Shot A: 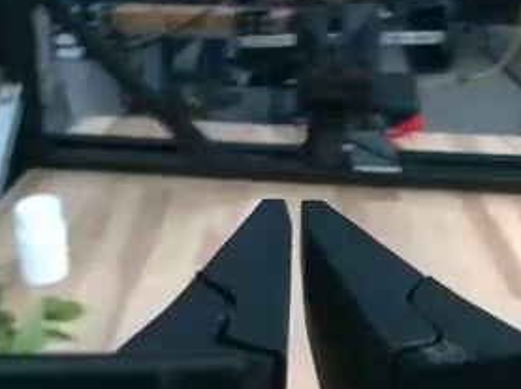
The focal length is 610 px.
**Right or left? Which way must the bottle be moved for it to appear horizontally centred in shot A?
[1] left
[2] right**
[2] right

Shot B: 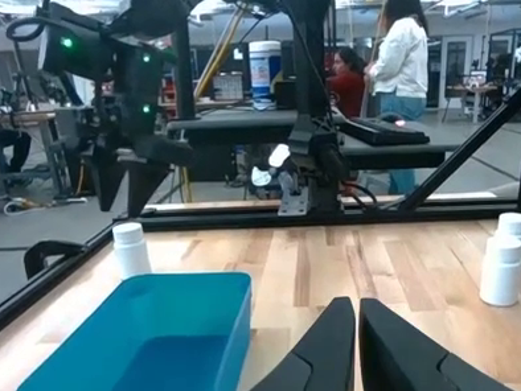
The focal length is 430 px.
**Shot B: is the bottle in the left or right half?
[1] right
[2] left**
[1] right

